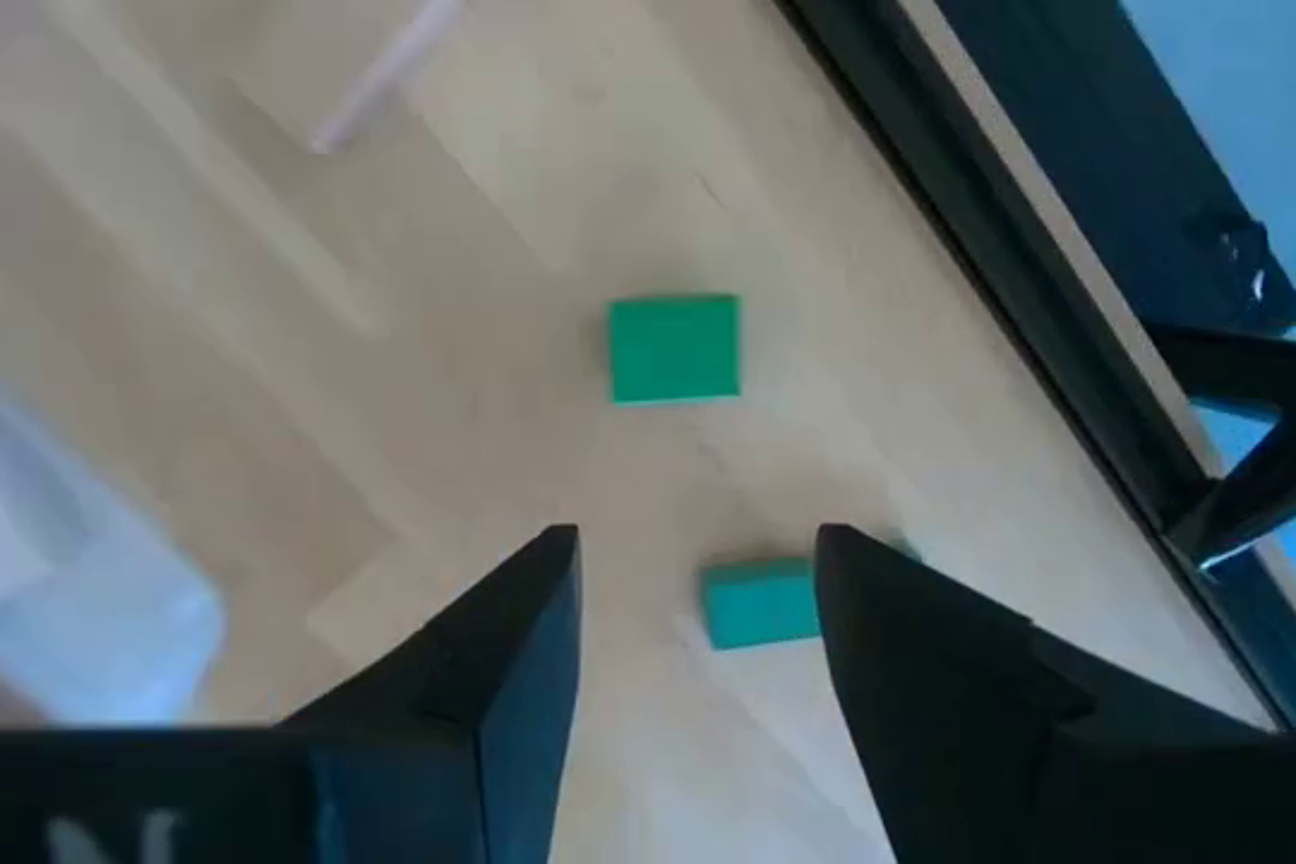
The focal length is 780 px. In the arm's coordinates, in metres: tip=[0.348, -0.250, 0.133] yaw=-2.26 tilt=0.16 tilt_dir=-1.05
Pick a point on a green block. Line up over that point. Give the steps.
Green block: pixel (675, 351)
Going straight down, the gripper lands at: (623, 400)
Error right in the picture: about 0.015 m
Error up in the picture: about 0.015 m
Picture right, in the arm's axes = (cos(yaw), sin(yaw)) = (cos(-2.26), sin(-2.26)) = (-0.636, -0.772)
Picture up, in the arm's axes = (-sin(yaw), cos(yaw)) = (0.772, -0.636)
Move = error right * picture right + error up * picture up = 0.015 * (-0.636, -0.772) + 0.015 * (0.772, -0.636) = (0.002, -0.021) m
Goal = tip + move = (0.348, -0.250) + (0.002, -0.021) = (0.350, -0.271) m
Length of the move = sqrt(0.002^2 + (-0.021)^2) = 0.021 m
Lined up to begin with (within 0.02 m)? 0.021 >= 0.02, so no
